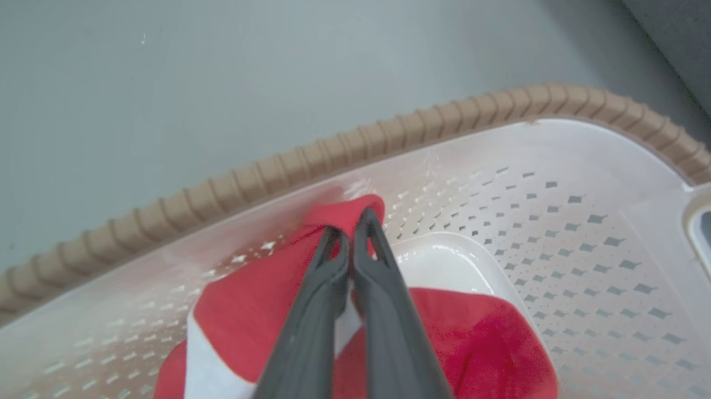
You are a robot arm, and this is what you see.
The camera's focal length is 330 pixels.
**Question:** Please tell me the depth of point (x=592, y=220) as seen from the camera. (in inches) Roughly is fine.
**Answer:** 6 inches

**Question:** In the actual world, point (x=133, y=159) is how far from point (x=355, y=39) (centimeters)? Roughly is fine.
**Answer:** 19 centimeters

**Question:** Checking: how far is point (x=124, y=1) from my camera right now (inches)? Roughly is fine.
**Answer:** 9 inches

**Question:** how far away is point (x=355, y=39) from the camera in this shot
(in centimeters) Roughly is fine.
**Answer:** 27 centimeters

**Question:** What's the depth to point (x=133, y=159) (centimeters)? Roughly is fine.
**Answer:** 22 centimeters

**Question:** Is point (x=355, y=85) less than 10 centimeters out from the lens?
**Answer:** no

